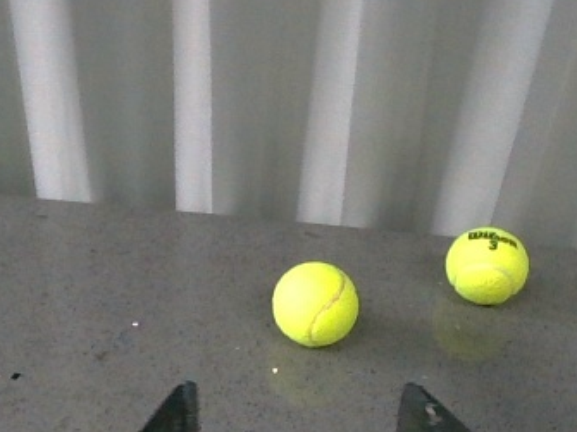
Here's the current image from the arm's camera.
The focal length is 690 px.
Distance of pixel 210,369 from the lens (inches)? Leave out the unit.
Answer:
20.1
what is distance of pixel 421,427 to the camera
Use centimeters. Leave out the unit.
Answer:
8.7
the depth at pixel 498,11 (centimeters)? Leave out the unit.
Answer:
63.6
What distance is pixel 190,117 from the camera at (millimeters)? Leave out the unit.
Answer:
679
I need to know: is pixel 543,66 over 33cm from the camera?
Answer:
Yes
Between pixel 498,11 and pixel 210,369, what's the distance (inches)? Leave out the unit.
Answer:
15.8
